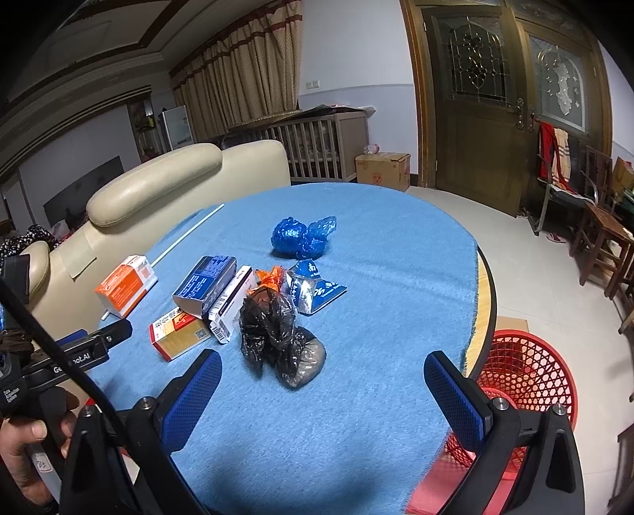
Operator: How much distance separates the camera from the red-and-tan box near column 178, row 331? In cm, please. Roughly is fine. Number only.
Robot: 29
Operator: At what distance from the camera does the blue box near column 204, row 285 appear? In cm, please. Roughly is fine. Number only.
Robot: 29
Operator: Estimate the camera's range to the orange tissue box near column 127, row 285. In cm, please. Roughly is fine. Number only.
Robot: 38
Operator: The blue cloth near column 396, row 277 is how far from the camera? In cm, please. Roughly is fine. Number only.
Robot: 37
Operator: The crumpled black bag near column 277, row 337 is how far from the camera? In cm, please. Roughly is fine. Number only.
Robot: 23
Operator: Between the blue foil packet near column 313, row 289 and the blue bag near column 303, row 238, what's closest to the camera?
Robot: blue foil packet
Operator: I want to know how far the spot at pixel column 432, row 450 is from the camera. In cm, please. Roughly is fine. Number only.
Robot: 17
